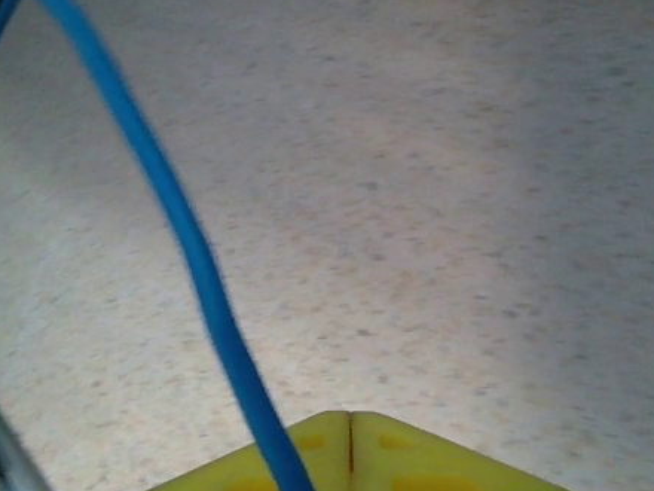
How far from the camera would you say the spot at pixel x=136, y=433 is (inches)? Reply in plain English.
13.6 in.

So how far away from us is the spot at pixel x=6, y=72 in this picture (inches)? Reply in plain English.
Looks like 23.0 in.

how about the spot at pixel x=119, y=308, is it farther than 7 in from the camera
Yes

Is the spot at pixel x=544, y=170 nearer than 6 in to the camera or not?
No

